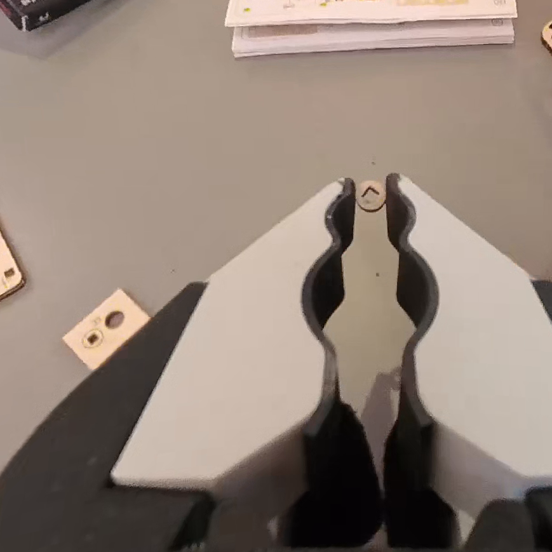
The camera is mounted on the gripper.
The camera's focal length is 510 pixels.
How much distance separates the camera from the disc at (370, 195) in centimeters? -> Somewhere near 24.0 cm.
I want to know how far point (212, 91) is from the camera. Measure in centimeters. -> Roughly 29.3 cm from the viewpoint.
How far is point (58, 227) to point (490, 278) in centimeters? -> 22.9 cm or so.
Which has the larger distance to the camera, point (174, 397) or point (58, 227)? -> Point (58, 227) is farther.
